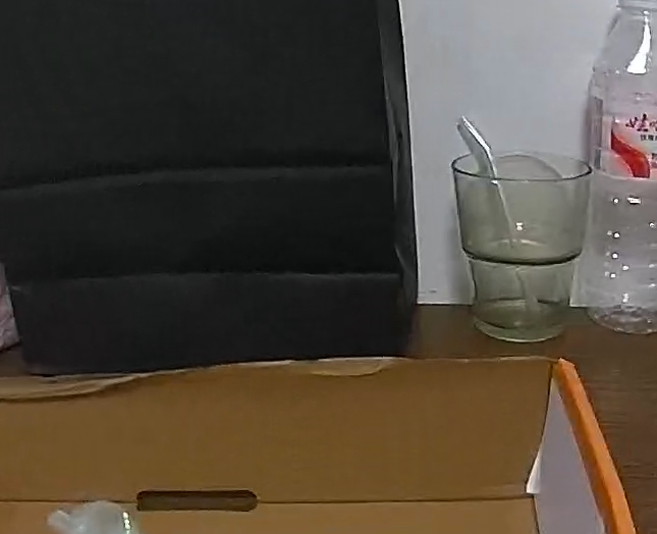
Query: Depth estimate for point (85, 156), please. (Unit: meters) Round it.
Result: Roughly 0.44 m.
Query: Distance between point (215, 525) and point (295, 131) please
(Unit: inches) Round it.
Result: Estimated: 8 in.
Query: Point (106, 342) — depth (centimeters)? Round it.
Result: 47 cm, roughly.
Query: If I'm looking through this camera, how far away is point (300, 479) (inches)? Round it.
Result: Roughly 13 in.
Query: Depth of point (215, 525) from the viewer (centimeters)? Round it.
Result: The camera is 32 cm from point (215, 525).
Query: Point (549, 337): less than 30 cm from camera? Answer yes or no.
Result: no
